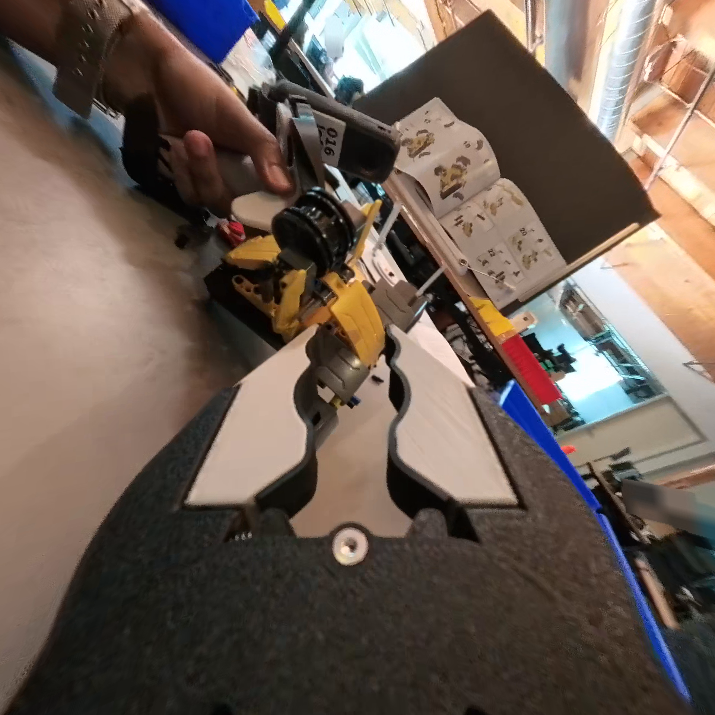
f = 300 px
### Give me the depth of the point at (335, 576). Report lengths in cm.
Approximately 4.9 cm.

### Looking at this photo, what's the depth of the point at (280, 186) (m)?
Approximately 0.199 m.

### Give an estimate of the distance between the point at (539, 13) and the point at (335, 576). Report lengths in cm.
Approximately 618.6 cm.

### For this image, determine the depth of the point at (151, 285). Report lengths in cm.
Approximately 17.9 cm.

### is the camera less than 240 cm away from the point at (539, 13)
No.

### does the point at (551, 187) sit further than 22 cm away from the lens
Yes.

